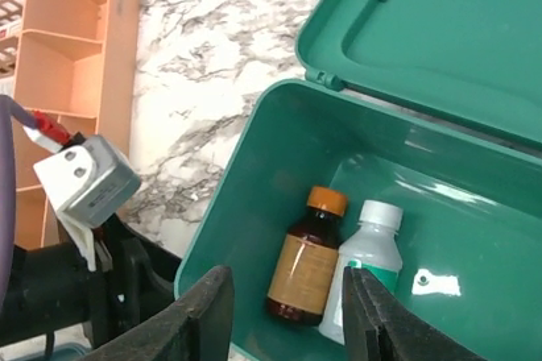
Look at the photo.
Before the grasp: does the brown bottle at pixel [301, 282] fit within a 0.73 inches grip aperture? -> no
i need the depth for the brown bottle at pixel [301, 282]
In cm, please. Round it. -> 37 centimetres
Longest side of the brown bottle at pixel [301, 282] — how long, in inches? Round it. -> 4 inches
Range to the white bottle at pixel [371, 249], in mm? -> 352 millimetres
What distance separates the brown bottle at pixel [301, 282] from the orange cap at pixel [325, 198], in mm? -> 63 millimetres
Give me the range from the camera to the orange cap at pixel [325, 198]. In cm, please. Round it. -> 38 centimetres
